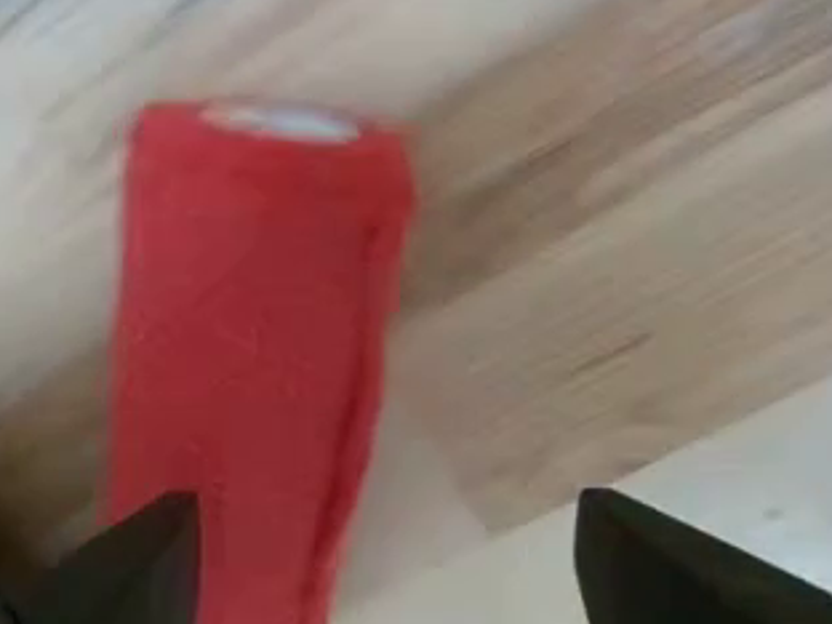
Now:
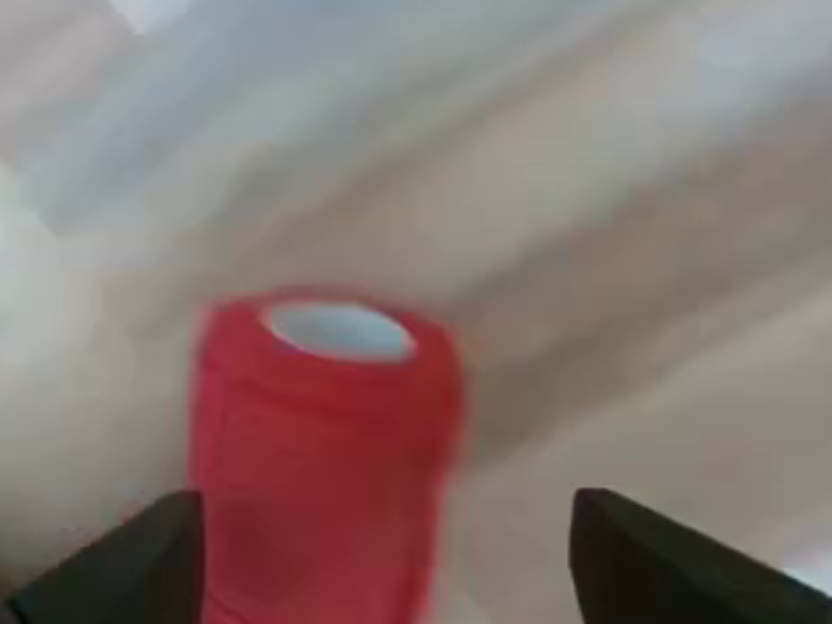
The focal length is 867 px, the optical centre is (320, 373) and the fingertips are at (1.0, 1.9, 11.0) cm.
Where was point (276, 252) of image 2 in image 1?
[222, 61]
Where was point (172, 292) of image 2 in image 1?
[110, 109]
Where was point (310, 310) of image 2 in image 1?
[255, 108]
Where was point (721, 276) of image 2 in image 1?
[690, 86]
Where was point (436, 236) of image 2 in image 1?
[388, 44]
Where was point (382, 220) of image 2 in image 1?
[333, 26]
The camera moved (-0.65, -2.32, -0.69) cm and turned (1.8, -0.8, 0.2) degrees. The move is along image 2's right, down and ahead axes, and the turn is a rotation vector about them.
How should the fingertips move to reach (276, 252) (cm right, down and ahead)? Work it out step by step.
In image 1: (222, 61)
Lens distortion: small
Corrected for the turn = (222, 61) rotated by (-1.8, 0.8, -0.2) degrees = (234, 92)
Shift in y = 92 - 252 = -160 px
Pixels from centre = 92 - 373 = -281 px
Depth = (focal length · move down - pixels from centre · move ahead) / shift = (867 · (-2.32) - (-281) · (-0.69)) / (-160) = (-2011.44 - 193.89) / (-160) = -2205.33 / (-160) = 13.8 cm
Right of the camera = (x - centre x) · depth / focal length = (276 - 320) · 13.8 / 867 = -0.7 cm
Down from the camera = (y - centre y) · depth / focal length = (252 - 373) · 13.8 / 867 = -1.9 cm
From the fingertips = (right, down, depth) - fingertips = (-0.7, -1.9, 13.8) - (1.0, 1.9, 11.0) = (-1.7, -3.8, 2.8) cm
Between the fingers? no
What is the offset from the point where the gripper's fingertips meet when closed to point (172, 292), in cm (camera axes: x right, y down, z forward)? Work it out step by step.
In image 1: (110, 109)
Lens distortion: small
Corrected for the turn = (110, 109) rotated by (-1.8, 0.8, -0.2) degrees = (124, 140)
Shift in y = 140 - 292 = -152 px
Pixels from centre = 140 - 373 = -233 px
Depth = (focal length · move down - pixels from centre · move ahead) / shift = (867 · (-2.32) - (-233) · (-0.69)) / (-152) = (-2011.44 - 160.77) / (-152) = -2172.21 / (-152) = 14.3 cm
Right of the camera = (x - centre x) · depth / focal length = (172 - 320) · 14.3 / 867 = -2.4 cm
Down from the camera = (y - centre y) · depth / focal length = (292 - 373) · 14.3 / 867 = -1.3 cm
From the fingertips = (right, down, depth) - fingertips = (-2.4, -1.3, 14.3) - (1.0, 1.9, 11.0) = (-3.4, -3.2, 3.3) cm
Between the fingers? no
